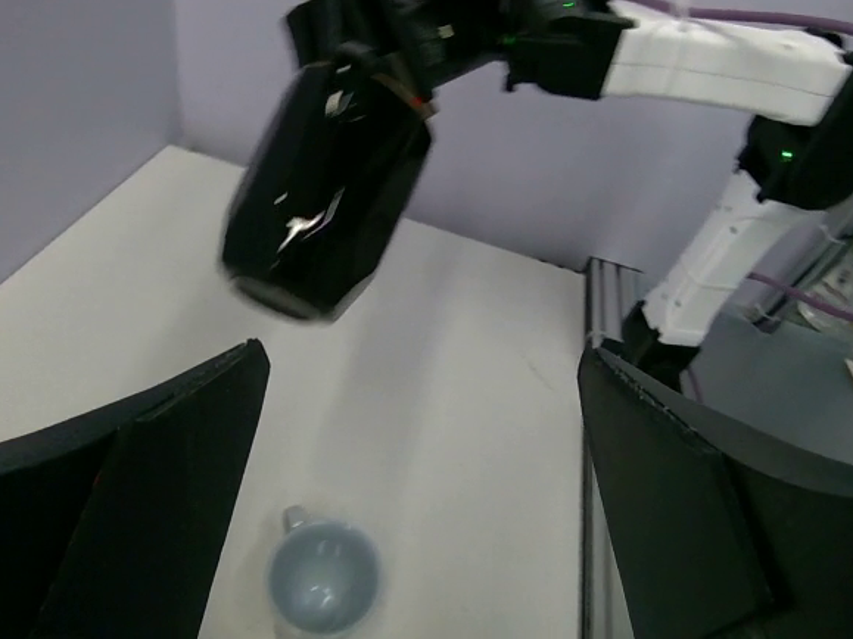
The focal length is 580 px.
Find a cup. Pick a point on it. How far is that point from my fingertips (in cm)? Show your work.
Where the fingertips would meet: at (419, 358), depth ≈ 14.9 cm
Cup: at (324, 564), depth ≈ 47.7 cm
Forward = object depth - fingertip depth = 47.7 - 14.9 = 32.8 cm
Right of the fingertips ≈ -9.2 cm
Down from the fingertips ≈ 21.1 cm
Total distance = sqrt(forward^2 + right^2 + down^2) = sqrt(32.8^2 + (-9.2)^2 + 21.1^2) = 40.1 cm
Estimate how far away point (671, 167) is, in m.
0.84
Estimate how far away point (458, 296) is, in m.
0.82
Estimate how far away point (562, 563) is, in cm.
57.7
